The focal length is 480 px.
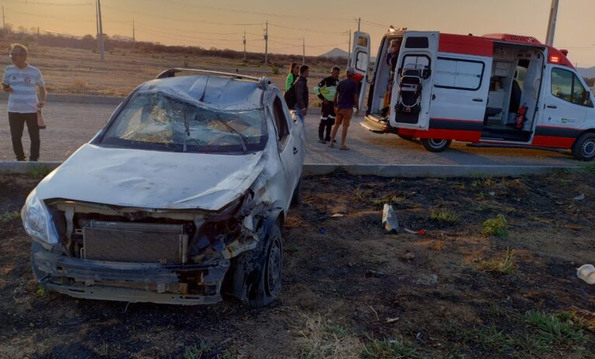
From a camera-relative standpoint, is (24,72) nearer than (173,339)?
No

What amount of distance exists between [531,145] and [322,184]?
634 cm

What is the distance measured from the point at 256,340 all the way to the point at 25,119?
558 cm

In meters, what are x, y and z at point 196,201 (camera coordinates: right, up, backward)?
(-0.68, -0.15, -3.24)

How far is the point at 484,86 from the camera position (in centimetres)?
1047

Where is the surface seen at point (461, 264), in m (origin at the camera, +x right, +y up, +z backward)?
(1.61, -0.84, -4.72)

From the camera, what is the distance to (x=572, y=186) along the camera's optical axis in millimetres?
8183

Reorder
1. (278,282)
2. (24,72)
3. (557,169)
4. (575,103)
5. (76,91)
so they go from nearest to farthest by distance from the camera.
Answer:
(278,282)
(24,72)
(557,169)
(575,103)
(76,91)

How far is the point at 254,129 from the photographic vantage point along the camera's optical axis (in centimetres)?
473

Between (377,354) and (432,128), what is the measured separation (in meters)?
8.25

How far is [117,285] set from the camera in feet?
10.5

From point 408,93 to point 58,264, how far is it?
858cm

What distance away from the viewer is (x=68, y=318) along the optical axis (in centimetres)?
346

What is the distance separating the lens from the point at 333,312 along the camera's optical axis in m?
3.68

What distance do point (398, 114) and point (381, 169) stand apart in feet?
9.04

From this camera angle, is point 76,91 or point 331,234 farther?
point 76,91

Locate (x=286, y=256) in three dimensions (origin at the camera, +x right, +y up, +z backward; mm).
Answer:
(-107, -759, -4730)

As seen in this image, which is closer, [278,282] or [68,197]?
[68,197]

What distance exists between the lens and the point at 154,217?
3246 millimetres

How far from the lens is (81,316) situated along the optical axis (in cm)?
349

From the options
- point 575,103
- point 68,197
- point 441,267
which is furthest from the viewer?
point 575,103

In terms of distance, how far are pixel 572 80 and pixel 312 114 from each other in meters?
8.18

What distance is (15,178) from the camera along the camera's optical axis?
6643 millimetres
